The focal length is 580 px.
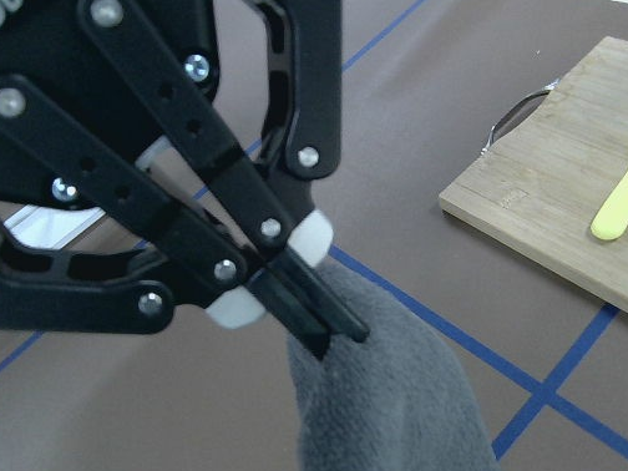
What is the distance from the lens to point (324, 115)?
0.442 feet

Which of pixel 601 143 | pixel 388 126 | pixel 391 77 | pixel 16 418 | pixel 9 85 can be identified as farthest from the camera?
pixel 391 77

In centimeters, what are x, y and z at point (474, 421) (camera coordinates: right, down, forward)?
(4.6, 5.4, 16.5)

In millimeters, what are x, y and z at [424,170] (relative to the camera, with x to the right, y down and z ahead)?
(103, -61, 544)

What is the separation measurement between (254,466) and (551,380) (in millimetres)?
216

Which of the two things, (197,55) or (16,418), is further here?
(16,418)

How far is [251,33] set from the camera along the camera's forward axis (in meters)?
0.82

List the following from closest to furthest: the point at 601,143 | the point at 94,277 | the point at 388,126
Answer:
1. the point at 94,277
2. the point at 601,143
3. the point at 388,126

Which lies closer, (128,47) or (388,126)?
(128,47)

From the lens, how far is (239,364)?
1.560 ft

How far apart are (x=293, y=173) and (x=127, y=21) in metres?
0.05

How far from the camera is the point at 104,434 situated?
47.5 centimetres

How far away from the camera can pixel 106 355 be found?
1.737ft

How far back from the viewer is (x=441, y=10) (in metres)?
0.70

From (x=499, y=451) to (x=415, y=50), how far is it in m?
0.46

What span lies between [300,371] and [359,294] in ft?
0.09

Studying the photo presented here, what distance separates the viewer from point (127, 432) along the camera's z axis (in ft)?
1.54

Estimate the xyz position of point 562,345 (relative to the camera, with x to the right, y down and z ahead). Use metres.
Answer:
(0.171, 0.076, 0.399)

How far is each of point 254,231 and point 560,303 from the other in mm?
347

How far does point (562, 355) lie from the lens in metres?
0.40

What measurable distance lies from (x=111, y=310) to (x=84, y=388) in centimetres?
43.0

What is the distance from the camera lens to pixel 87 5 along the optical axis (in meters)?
0.11

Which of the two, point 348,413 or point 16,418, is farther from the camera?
point 16,418
